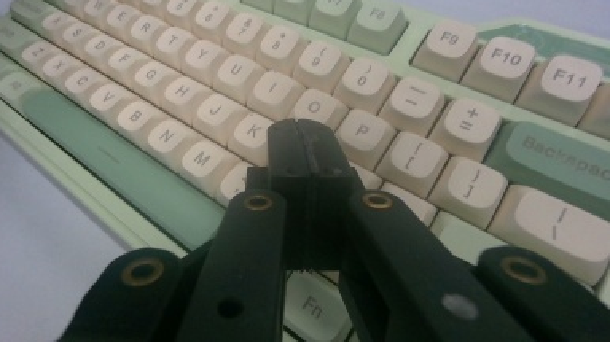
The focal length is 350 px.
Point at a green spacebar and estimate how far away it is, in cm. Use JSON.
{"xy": [177, 207], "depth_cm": 12.1}
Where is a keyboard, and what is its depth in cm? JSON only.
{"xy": [137, 69], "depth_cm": 15.2}
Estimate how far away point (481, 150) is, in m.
0.108
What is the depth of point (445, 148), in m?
0.113
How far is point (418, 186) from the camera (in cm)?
10.9
